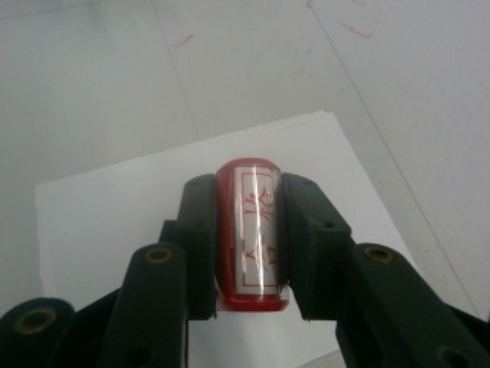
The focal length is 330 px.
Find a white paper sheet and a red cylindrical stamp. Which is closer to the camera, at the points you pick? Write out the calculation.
White paper sheet: pixel (104, 207), depth ≈ 14.9 cm
Red cylindrical stamp: pixel (251, 282), depth ≈ 8.4 cm
Compare the depths: 8.4 < 14.9
Answer: red cylindrical stamp
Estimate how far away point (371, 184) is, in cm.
16.1
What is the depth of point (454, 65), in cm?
19.2
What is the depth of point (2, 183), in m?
0.150
